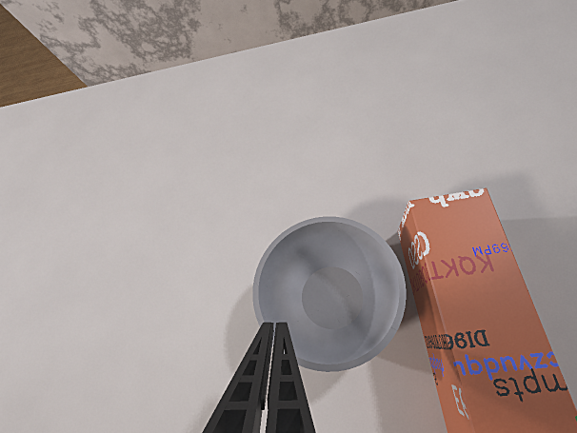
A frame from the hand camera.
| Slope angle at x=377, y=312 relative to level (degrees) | 55 |
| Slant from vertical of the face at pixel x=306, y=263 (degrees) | 41 |
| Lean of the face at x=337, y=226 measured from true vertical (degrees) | 7 |
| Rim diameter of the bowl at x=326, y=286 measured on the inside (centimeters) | 7 |
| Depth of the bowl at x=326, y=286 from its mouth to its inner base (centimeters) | 4 |
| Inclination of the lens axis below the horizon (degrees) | 63 |
